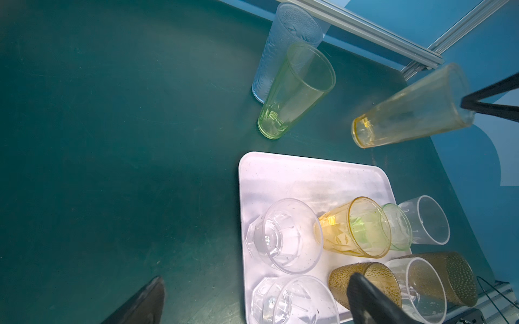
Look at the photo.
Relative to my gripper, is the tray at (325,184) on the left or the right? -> right
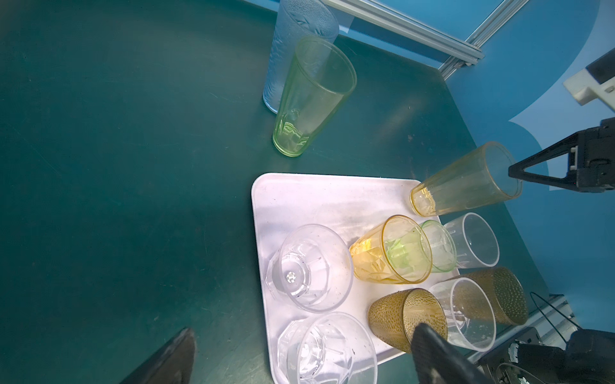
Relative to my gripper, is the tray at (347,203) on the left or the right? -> right
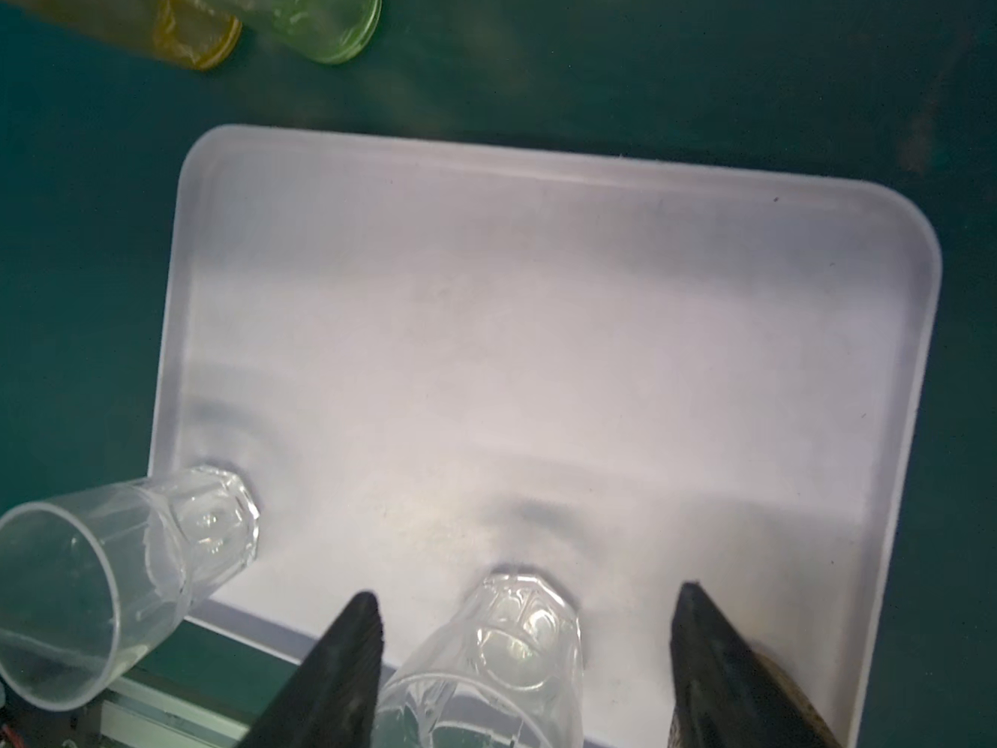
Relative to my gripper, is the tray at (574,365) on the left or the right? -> right
